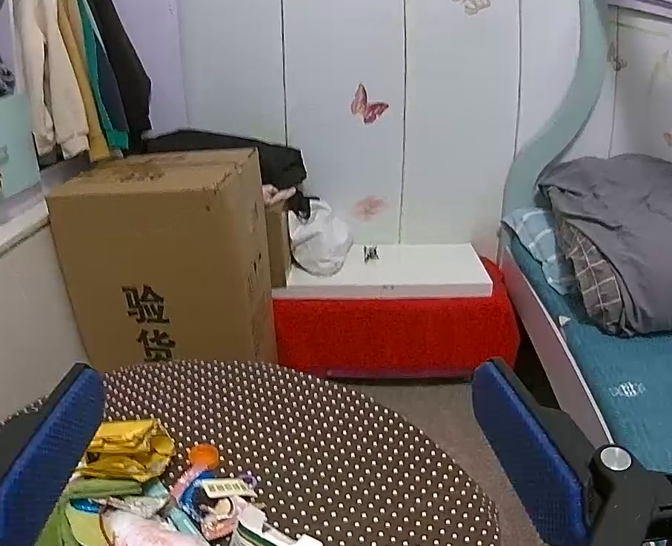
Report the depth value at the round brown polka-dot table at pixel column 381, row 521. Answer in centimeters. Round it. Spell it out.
Thirty-six centimetres
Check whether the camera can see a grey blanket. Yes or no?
Yes
